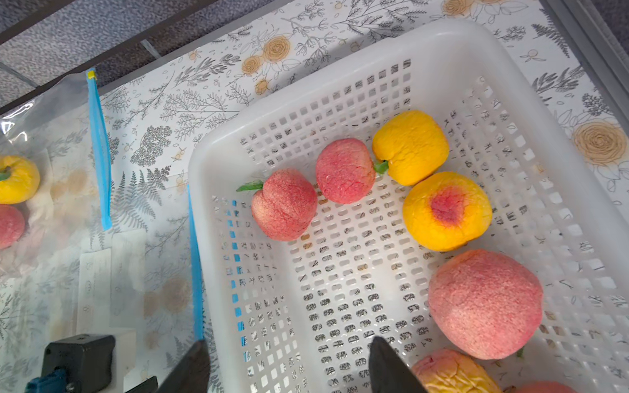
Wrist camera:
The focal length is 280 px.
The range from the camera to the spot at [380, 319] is twenty-nine centimetres.
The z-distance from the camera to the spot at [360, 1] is thirty-eight centimetres.
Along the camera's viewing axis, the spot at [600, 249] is eighteen centimetres out.
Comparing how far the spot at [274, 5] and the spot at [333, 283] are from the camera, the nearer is the spot at [333, 283].
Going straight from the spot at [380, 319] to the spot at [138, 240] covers thirty-two centimetres.
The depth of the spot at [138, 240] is thirty-six centimetres.
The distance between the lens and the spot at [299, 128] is twenty-eight centimetres.
